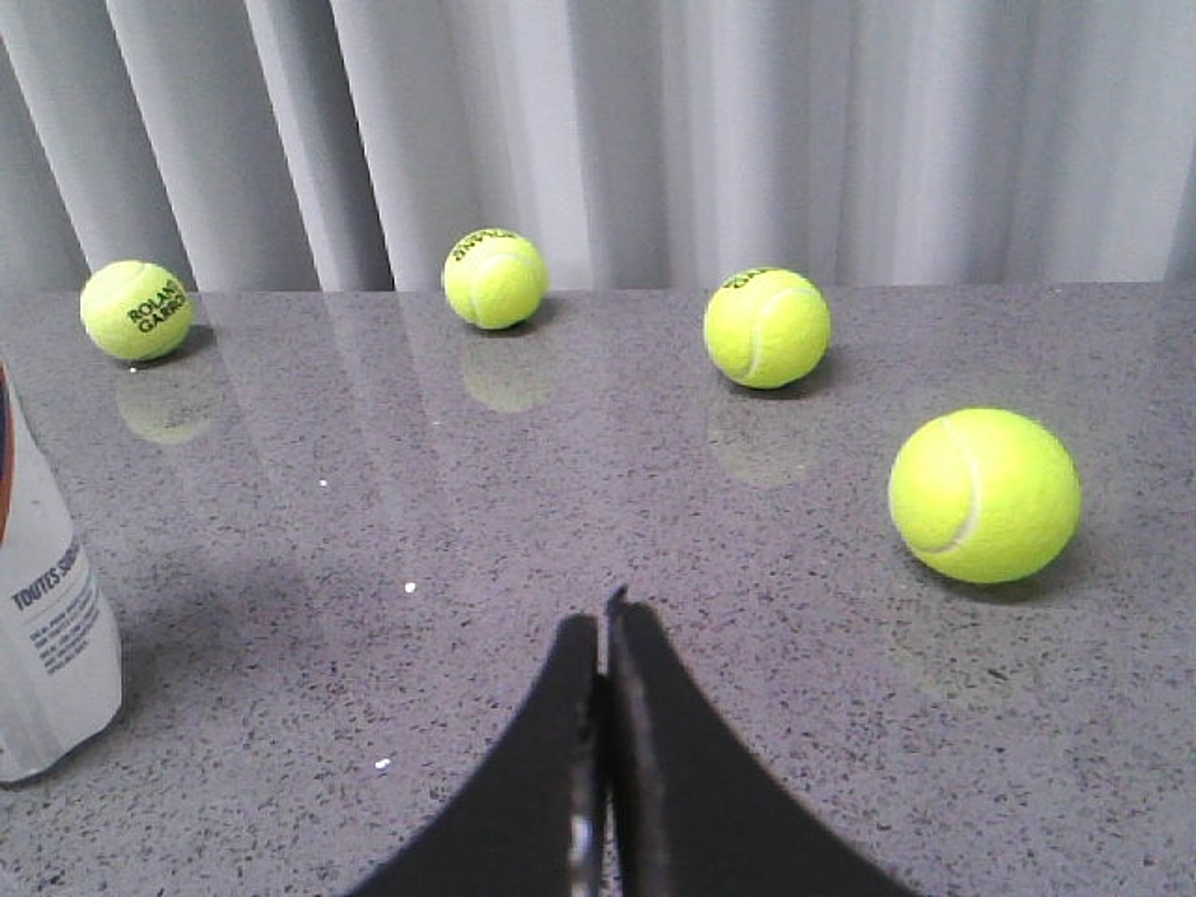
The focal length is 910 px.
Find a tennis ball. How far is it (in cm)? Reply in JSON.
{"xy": [985, 499], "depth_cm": 32.0}
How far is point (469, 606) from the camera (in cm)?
37.0
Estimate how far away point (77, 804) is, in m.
0.30
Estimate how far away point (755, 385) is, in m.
0.49
